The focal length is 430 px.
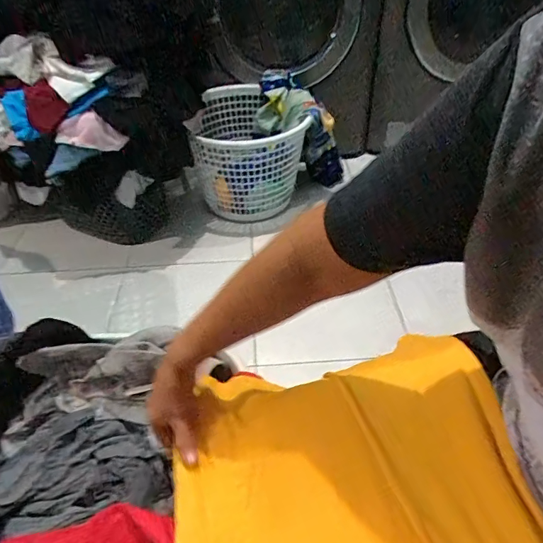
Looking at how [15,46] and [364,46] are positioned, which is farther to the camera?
[364,46]

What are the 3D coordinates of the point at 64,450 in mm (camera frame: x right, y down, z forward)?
(-282, 244, 592)

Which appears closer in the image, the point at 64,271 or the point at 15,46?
the point at 15,46

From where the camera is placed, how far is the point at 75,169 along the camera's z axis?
3.607ft

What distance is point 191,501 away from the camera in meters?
0.455

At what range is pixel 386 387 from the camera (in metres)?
0.442

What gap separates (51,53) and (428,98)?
136.7 centimetres

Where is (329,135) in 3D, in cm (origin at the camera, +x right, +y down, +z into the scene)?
(19.3, -44.7, 143.1)

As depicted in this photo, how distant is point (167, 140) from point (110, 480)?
2.906 ft

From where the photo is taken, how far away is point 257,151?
1.287 meters

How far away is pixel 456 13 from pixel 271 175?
0.820 m

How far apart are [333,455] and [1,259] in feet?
4.195

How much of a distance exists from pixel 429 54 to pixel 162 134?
38.36 inches

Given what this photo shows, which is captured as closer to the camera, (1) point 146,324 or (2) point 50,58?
(2) point 50,58

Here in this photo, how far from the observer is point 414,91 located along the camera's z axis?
169.4 cm

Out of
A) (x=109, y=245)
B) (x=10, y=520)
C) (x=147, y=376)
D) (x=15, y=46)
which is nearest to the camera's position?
(x=10, y=520)

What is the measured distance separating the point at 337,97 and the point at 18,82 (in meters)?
0.991

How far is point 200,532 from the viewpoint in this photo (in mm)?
438

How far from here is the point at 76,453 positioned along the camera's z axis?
59.2 centimetres

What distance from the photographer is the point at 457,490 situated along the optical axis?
0.378m

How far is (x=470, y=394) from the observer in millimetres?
415

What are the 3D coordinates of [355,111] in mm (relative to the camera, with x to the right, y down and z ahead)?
(309, -588, 1598)

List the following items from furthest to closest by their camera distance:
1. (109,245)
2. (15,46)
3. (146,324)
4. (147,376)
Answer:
(109,245) > (146,324) > (15,46) > (147,376)
